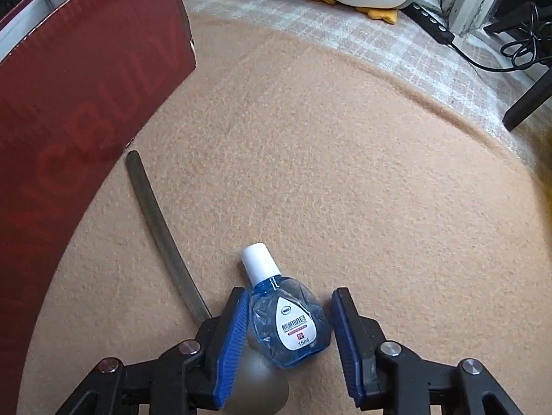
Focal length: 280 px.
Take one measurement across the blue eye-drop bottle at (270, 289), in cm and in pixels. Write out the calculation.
Actual size: about 5.6 cm
Edge pixels: (249, 246), (305, 358)
Size in pixels = sqrt((305 - 249)^2 + (358 - 246)^2) = 125 px
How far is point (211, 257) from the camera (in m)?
0.132
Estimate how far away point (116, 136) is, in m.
0.136
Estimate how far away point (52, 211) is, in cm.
11.0
